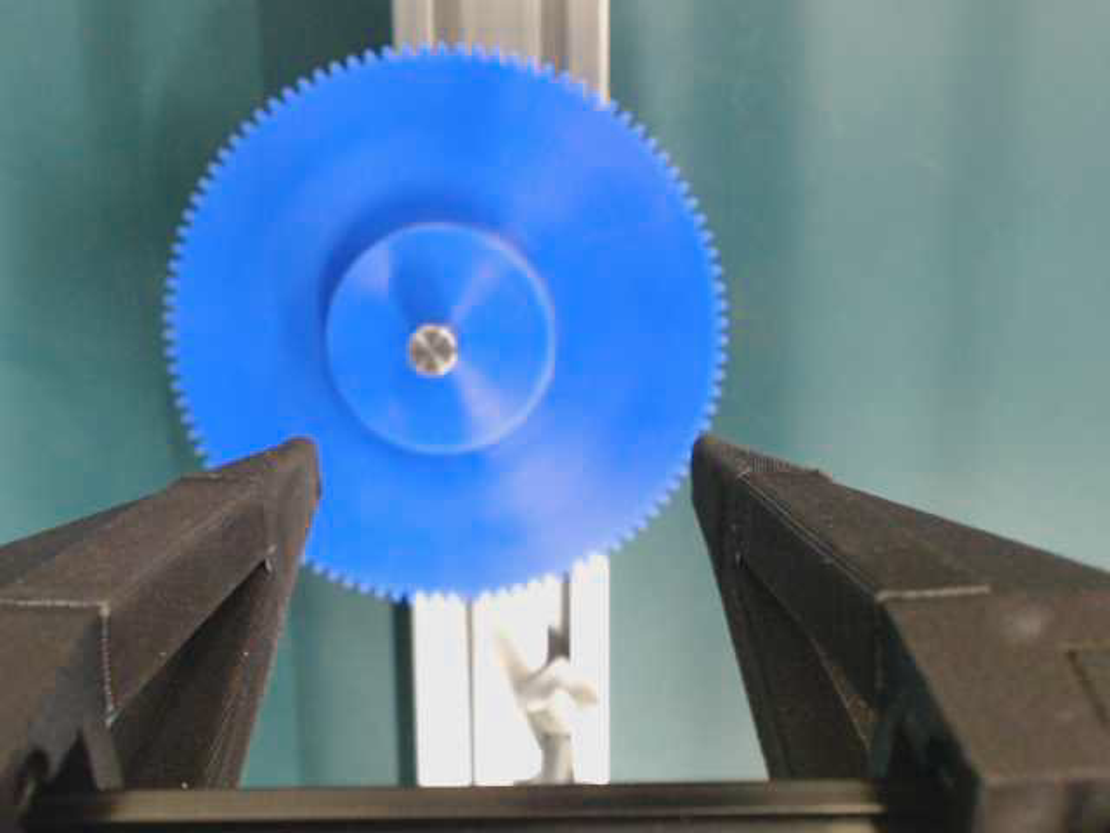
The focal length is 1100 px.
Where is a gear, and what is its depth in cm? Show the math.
Location: (590, 259)
Edge pixels: (166, 329), (720, 315)
Size in pixels = sqrt((720 - 166)**2 + (329 - 315)**2) = 554 px
True size ~ 15.4 cm
Distance from the camera = focal length * true size / size in pixels = 1100 * 15.4 / 554 = 30.6 cm
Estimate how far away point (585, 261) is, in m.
0.299
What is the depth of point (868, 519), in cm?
11.8
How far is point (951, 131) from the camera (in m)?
0.341
